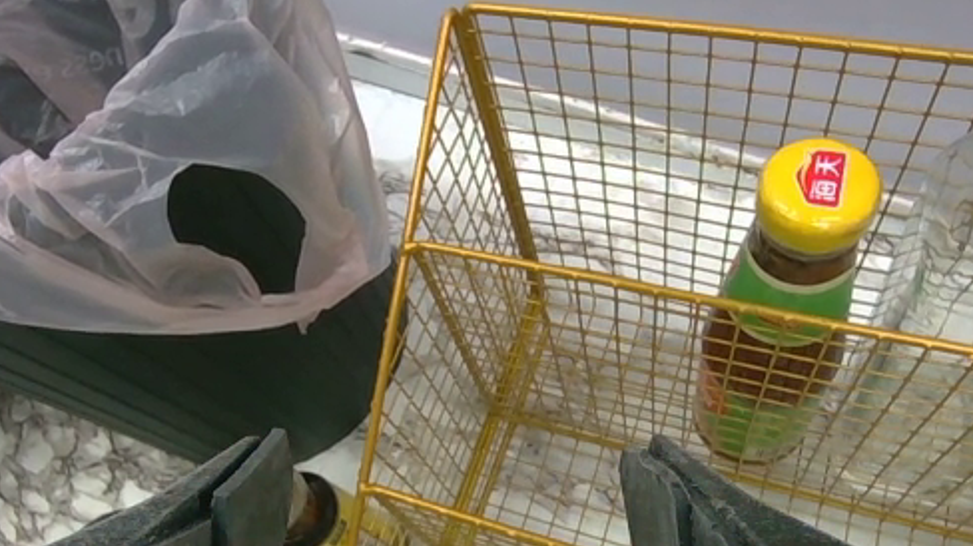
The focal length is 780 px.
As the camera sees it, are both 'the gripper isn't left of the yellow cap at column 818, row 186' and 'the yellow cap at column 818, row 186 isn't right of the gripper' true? no
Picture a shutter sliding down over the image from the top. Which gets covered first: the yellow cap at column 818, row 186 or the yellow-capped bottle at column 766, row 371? the yellow cap
